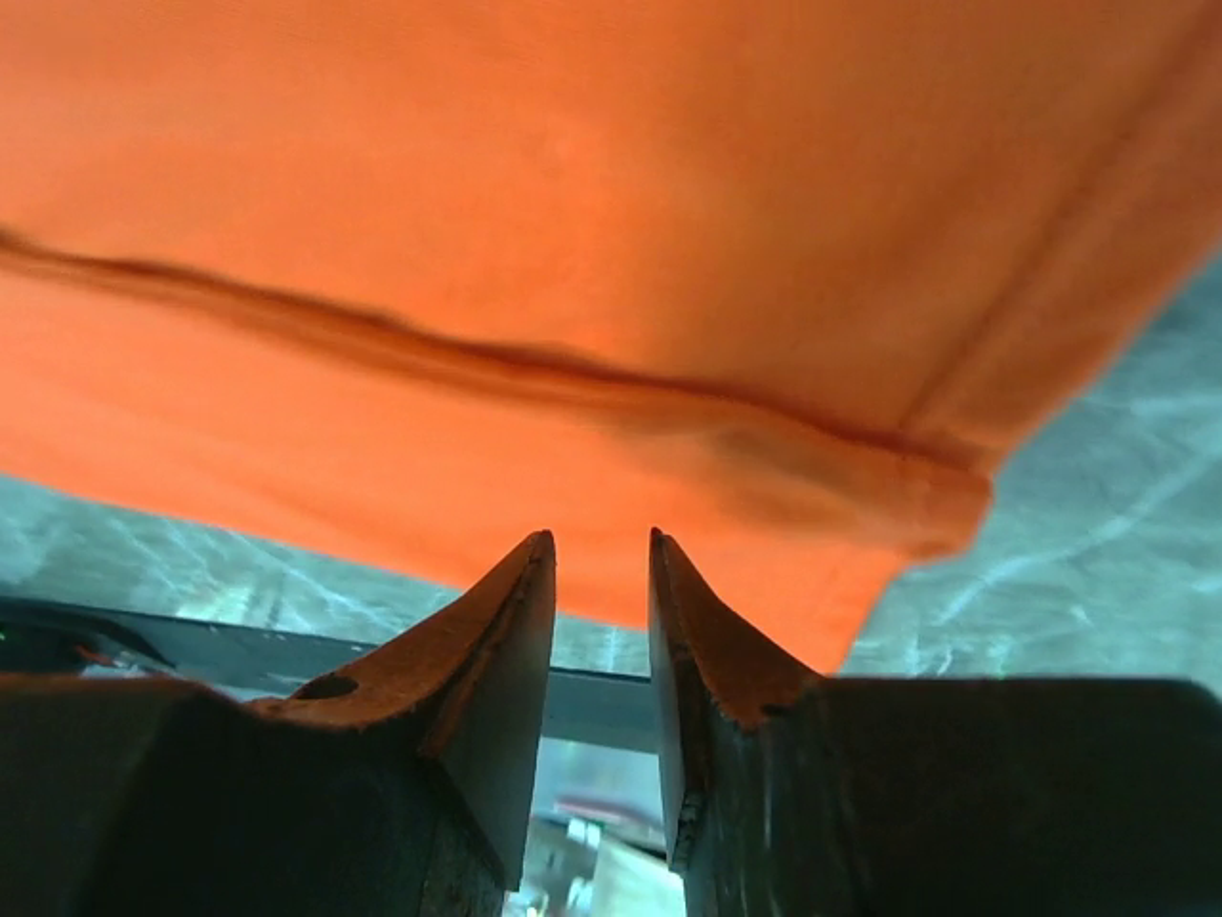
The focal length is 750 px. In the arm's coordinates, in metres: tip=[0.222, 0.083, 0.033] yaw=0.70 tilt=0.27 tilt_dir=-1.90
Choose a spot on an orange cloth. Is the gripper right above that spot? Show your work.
Orange cloth: at (405, 285)
Where the gripper would land: (625, 458)
Error right in the image ≈ -0.042 m
Error up in the image ≈ 0.038 m
Image right, in the arm's axes = (cos(yaw), sin(yaw)) = (cos(0.70), sin(0.70)) = (0.765, 0.644)
Image up, in the arm's axes = (-sin(yaw), cos(yaw)) = (-0.644, 0.765)
Move = error right × image right + error up × image up = -0.042 × (0.765, 0.644) + 0.038 × (-0.644, 0.765) = (-0.057, 0.002) m
Goal = tip + move = (0.222, 0.083) + (-0.057, 0.002) = (0.165, 0.085) m
Length of the move = √((-0.057)² + 0.002²) = 0.057 m
Lined up (within 0.02 m)? 0.057 ≥ 0.02, so no
